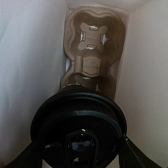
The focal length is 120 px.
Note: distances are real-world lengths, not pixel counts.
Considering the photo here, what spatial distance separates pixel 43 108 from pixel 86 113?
3.4cm

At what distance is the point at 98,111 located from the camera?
82mm

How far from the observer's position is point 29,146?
74 mm

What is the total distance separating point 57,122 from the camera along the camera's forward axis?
0.259ft

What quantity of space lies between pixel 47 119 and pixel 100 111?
0.038 metres

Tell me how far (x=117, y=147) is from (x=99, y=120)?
3.3 centimetres

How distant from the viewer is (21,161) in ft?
0.185

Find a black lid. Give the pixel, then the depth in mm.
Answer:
(80, 129), 83 mm

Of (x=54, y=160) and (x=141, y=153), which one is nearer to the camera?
(x=141, y=153)

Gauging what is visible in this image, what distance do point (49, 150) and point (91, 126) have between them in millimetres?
40

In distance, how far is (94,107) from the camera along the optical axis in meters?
0.085

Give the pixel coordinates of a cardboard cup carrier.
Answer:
(92,45)

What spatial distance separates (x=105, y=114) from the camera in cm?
8.3

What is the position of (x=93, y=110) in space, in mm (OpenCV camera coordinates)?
(6, 18, 81)

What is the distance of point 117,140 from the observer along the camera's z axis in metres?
0.089

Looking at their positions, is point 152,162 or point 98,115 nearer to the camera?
point 152,162

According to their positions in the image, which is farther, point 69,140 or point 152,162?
point 69,140

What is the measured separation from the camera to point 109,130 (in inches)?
3.38

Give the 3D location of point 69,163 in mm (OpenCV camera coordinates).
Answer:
(-11, 67, 85)
